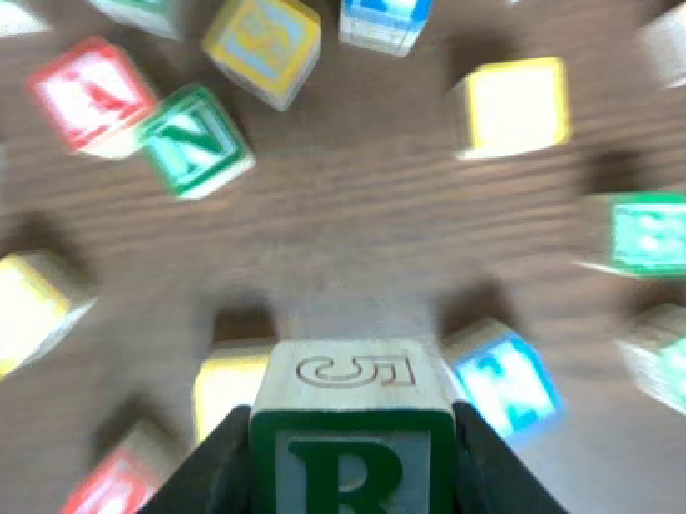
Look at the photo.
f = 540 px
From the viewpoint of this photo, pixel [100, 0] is 188 millimeters away.
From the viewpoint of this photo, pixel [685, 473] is 242 millimeters away.
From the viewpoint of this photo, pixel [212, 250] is 222 millimeters away.
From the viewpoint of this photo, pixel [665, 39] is 218 millimeters away.
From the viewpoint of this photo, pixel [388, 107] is 222 millimeters away.
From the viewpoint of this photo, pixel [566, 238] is 231 millimeters away.
